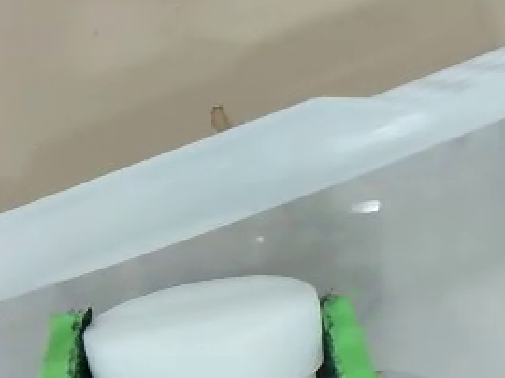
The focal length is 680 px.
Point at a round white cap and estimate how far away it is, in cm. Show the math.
Position in the image: (206, 347)
Endpoints: (90, 370), (321, 323)
Size in pixels = √((321 - 90)² + (370 - 323)²) = 236 px
True size ≈ 4.8 cm
Distance = focal length × true size / size in pixels = 680 × 4.8 / 236 = 13.8 cm
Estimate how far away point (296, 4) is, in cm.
15.7
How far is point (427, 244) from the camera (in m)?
0.166
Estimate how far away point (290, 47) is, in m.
0.159
